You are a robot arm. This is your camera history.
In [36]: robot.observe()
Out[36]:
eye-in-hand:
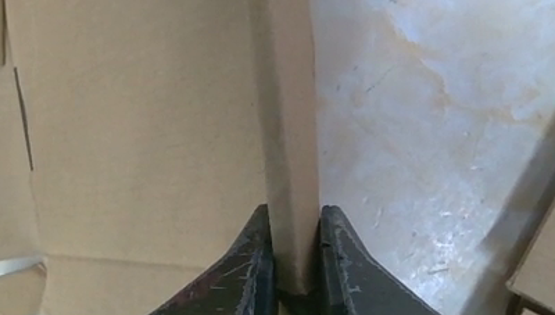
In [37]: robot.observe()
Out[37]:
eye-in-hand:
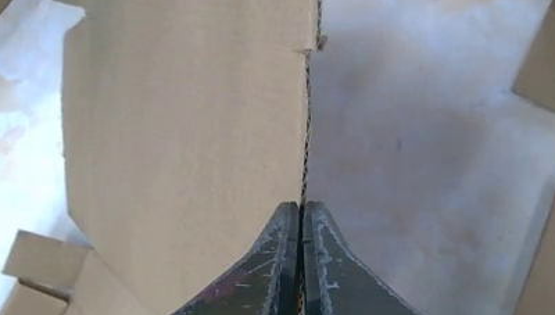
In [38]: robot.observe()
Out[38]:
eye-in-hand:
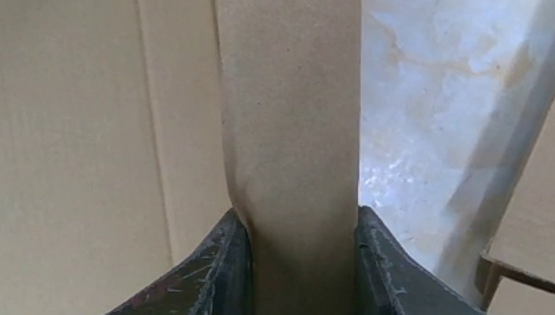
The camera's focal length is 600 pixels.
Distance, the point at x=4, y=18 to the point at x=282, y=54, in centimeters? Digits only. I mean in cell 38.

16

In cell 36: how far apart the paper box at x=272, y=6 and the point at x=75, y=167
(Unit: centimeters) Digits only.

16

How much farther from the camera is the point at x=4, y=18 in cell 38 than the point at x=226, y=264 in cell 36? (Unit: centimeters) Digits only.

13

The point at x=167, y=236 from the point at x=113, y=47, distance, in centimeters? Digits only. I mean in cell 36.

7

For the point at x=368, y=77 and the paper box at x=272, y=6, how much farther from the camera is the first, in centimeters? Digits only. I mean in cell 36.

16

